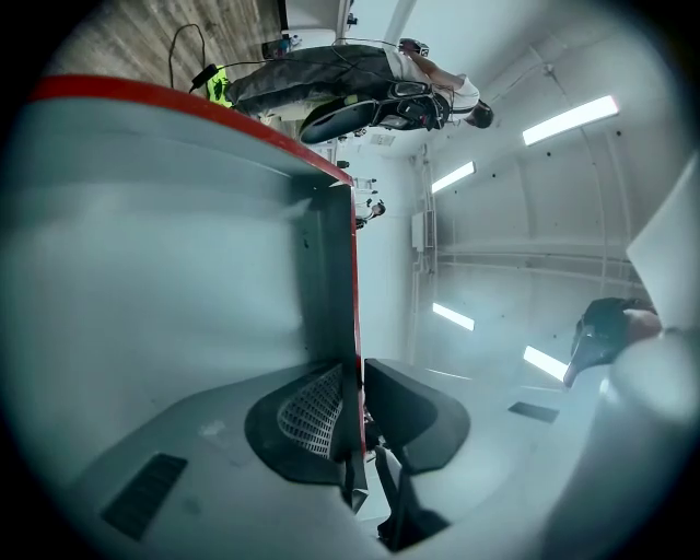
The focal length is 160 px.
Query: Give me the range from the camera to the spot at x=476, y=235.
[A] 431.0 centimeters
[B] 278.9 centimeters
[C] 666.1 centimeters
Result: [B] 278.9 centimeters
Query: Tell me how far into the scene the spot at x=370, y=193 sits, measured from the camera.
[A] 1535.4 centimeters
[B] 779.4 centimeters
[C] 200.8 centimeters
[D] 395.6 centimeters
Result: [D] 395.6 centimeters
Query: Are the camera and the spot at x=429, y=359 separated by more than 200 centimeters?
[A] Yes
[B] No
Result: [A] Yes
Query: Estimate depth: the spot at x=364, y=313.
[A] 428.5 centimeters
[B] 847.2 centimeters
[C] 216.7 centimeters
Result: [A] 428.5 centimeters
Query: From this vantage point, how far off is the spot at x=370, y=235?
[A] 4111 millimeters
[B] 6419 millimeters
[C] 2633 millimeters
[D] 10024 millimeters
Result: [A] 4111 millimeters
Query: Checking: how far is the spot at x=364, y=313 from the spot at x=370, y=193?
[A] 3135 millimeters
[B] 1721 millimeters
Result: [A] 3135 millimeters
